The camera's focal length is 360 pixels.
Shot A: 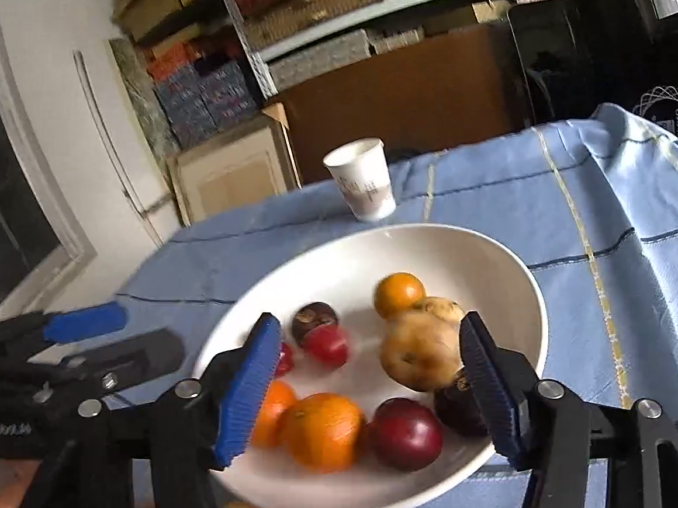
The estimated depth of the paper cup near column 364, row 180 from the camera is 16.5 inches.
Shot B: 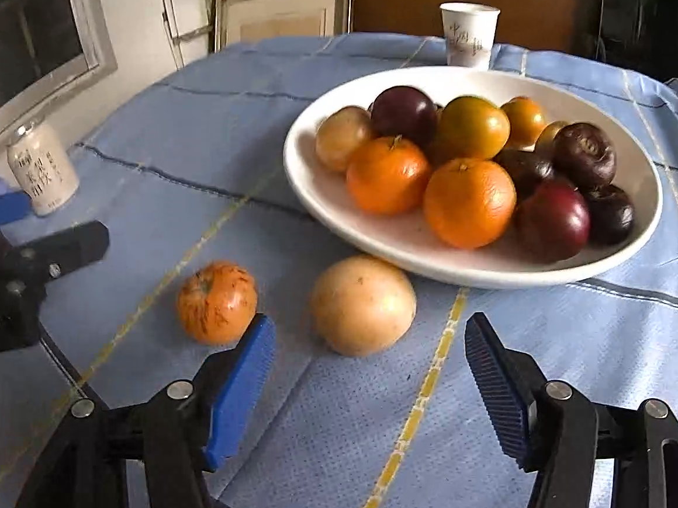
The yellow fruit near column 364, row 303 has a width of 1.7 inches.
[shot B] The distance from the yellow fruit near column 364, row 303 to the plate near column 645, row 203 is 7.0 inches.
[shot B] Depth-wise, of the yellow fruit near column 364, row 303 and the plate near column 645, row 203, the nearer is the yellow fruit.
